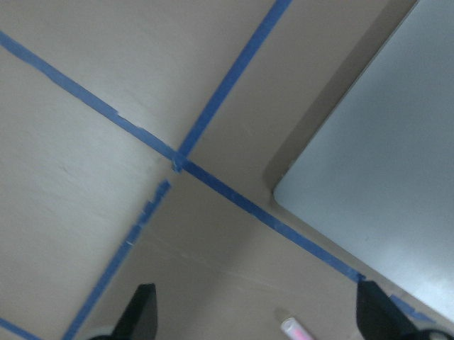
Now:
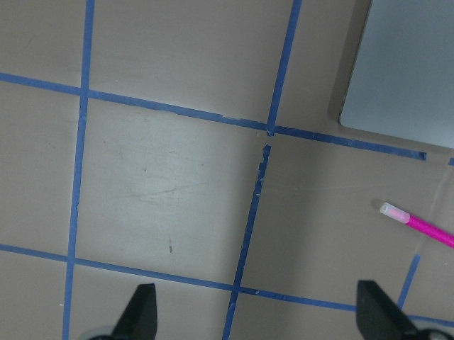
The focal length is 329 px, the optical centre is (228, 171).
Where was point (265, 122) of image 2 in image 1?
[175, 148]
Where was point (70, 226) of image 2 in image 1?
out of view
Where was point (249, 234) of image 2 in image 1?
[96, 289]
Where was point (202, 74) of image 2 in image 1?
[110, 43]
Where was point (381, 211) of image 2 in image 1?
[283, 327]
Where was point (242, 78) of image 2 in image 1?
[166, 76]
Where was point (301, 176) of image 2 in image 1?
[196, 240]
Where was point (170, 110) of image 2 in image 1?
[45, 74]
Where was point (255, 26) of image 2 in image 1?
[212, 10]
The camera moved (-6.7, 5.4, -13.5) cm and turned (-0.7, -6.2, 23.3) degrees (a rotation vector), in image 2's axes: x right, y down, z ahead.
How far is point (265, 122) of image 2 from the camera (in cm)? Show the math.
Same point in image 1: (175, 148)
Lens distortion: small
Corrected for the turn = (175, 148) rotated by (0.7, 6.2, -23.3) degrees = (205, 160)
Shift in x = 205 - 265 = -60 px
Pixels from centre = 205 - 228 = -23 px
Depth = (focal length * move right - pixels from centre * move ahead) / shift = (329 * (-6.7) - (-23) * (-13.5)) / (-60) = (-2204.3 - 310.5) / (-60) = -2514.8 / (-60) = 41.9 cm
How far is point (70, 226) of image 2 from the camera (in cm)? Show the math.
Same point in image 1: out of view, so can't triangulate
Depth ≈ 46.2 cm
